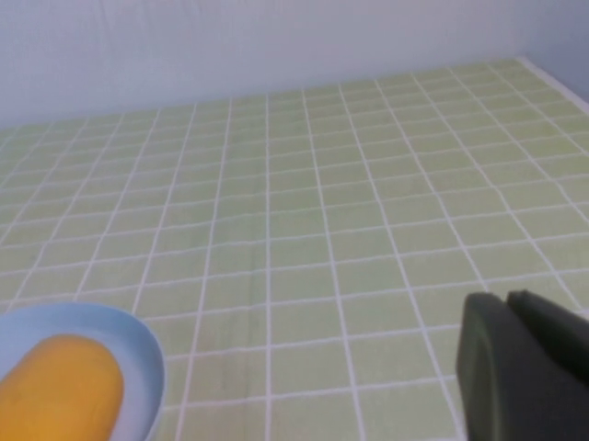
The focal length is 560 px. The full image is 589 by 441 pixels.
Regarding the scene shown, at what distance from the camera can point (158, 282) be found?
440 millimetres

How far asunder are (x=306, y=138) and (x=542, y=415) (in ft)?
1.92

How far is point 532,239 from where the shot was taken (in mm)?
427

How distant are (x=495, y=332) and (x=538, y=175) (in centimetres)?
45.2

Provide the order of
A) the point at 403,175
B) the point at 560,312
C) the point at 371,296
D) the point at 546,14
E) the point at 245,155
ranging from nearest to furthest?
the point at 560,312, the point at 371,296, the point at 403,175, the point at 245,155, the point at 546,14

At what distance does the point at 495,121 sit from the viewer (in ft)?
2.00

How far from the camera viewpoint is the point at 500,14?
0.75 m

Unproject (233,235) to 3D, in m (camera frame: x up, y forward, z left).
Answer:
(-0.003, 0.485, 0.052)

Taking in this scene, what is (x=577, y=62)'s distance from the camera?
0.78 m

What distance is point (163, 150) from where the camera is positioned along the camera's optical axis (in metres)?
0.66

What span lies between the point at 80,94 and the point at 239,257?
44.0 cm

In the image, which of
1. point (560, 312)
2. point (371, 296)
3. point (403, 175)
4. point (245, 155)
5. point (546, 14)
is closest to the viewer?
point (560, 312)

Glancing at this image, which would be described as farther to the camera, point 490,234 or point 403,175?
point 403,175

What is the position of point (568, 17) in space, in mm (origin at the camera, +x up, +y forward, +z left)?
(289, 754, -369)

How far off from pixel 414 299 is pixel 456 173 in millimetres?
188

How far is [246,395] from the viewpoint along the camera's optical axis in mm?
332

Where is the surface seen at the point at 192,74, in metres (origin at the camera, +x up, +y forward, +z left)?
(0.214, 0.758, 0.135)

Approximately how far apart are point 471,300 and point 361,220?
1.208ft

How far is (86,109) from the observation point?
30.40 inches

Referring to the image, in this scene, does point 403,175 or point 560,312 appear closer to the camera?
point 560,312

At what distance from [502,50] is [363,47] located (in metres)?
0.19

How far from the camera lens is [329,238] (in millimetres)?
462

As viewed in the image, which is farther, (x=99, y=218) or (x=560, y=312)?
(x=99, y=218)
